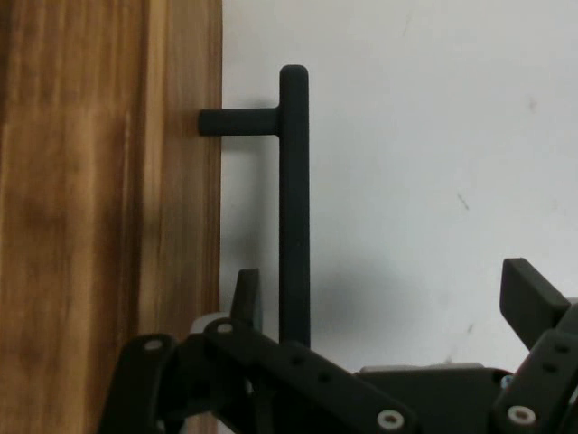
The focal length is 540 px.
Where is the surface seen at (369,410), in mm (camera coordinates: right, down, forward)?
(14, 34, 97)

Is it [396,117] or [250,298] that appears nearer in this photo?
[250,298]

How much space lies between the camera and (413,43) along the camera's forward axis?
1.066ft

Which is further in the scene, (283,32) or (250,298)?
(283,32)

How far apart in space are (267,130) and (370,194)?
0.075 m

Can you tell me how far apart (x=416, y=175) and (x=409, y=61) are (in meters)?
0.069

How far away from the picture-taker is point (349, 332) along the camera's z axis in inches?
11.76

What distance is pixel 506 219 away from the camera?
304mm

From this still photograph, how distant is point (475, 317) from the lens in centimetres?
29.4

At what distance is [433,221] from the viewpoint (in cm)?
30.9

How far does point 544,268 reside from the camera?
0.971 feet

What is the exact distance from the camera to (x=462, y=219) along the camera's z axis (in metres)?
0.307

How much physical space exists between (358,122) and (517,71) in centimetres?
9.6

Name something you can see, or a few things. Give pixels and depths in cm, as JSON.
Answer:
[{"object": "black bar handle", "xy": [294, 208], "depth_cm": 26.6}]

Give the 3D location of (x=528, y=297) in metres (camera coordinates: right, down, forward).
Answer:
(0.070, 0.024, 0.162)

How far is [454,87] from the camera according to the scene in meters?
0.320

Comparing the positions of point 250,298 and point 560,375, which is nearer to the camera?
point 560,375

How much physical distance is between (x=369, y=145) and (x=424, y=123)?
34 millimetres
